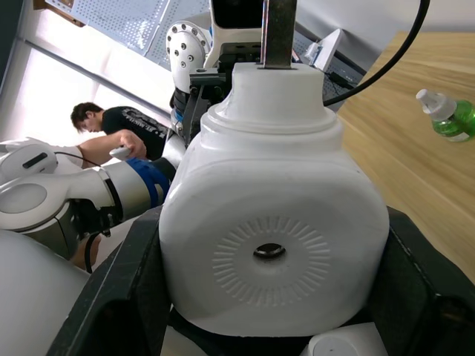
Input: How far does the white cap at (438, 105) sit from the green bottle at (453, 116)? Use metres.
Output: About 0.024 metres.
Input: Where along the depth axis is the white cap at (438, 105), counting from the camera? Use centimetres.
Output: 34.6 centimetres.
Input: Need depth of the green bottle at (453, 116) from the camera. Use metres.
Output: The green bottle at (453, 116) sits about 0.349 metres away.
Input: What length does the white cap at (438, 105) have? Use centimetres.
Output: Best guess, 4.7 centimetres.
